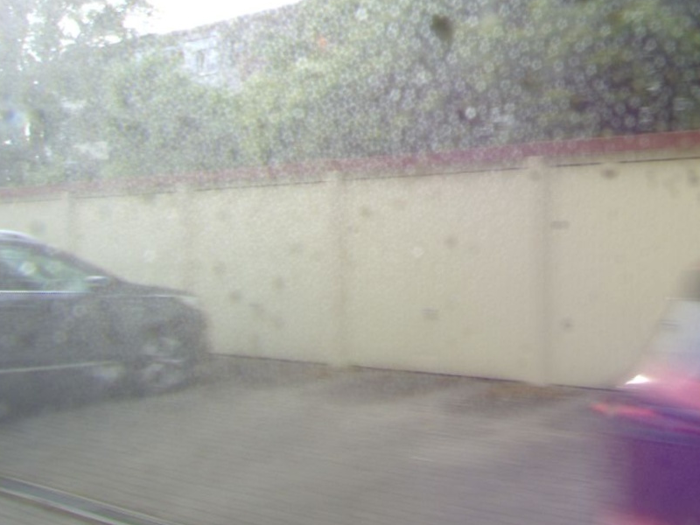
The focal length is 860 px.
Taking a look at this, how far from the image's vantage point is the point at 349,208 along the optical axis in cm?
1052

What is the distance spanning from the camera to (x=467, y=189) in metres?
9.25

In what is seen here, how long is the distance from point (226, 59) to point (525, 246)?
127 ft

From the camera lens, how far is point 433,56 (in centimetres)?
1388

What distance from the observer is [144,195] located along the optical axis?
1336 cm

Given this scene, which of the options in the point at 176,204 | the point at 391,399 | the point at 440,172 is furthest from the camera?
the point at 176,204

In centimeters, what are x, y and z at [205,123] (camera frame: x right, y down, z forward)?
(-326, -313, 2122)

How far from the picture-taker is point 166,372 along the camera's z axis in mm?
9540

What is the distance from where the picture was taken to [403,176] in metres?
9.86

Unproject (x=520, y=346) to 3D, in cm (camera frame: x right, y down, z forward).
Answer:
(175, 84, 878)

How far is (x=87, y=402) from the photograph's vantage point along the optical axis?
9.33 metres

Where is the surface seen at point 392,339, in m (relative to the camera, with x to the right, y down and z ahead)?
(0.51, 0.85, 10.02)

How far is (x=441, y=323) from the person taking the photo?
9.53 metres

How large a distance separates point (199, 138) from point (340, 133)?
8.39 meters

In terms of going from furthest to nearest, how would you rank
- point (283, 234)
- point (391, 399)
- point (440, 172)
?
point (283, 234)
point (440, 172)
point (391, 399)

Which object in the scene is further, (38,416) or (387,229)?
(387,229)

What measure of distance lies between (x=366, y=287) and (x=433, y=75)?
4.62m

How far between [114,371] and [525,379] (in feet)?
13.3

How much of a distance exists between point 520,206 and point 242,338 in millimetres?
4619

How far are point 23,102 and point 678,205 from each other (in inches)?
1291

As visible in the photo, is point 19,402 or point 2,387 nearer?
point 2,387

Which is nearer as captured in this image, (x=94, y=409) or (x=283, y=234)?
(x=94, y=409)

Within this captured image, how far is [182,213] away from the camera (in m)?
12.6
